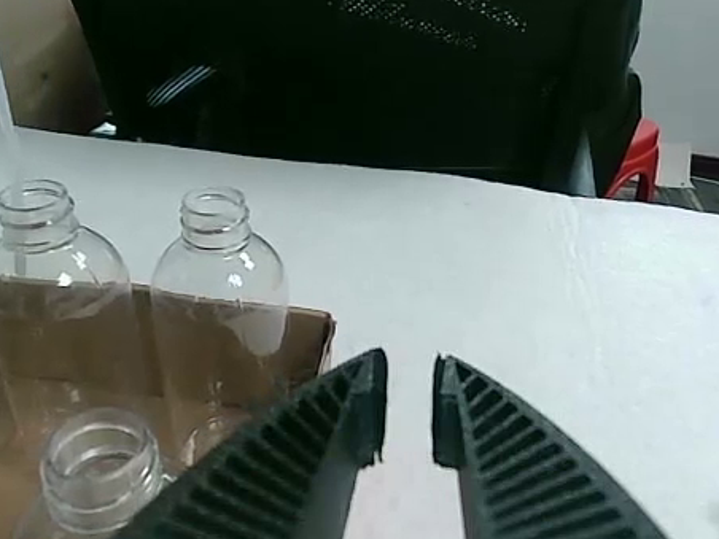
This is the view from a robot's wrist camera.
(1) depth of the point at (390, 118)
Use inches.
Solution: The camera is 25.8 inches from the point at (390, 118).
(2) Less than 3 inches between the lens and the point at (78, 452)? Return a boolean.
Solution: False
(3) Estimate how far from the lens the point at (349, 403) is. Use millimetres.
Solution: That's 116 millimetres.
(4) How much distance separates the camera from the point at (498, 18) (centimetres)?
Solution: Its depth is about 54.9 centimetres.
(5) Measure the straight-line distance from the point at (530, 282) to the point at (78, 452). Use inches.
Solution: About 11.5 inches, straight-line.
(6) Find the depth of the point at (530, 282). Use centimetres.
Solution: Estimated at 38.8 centimetres.
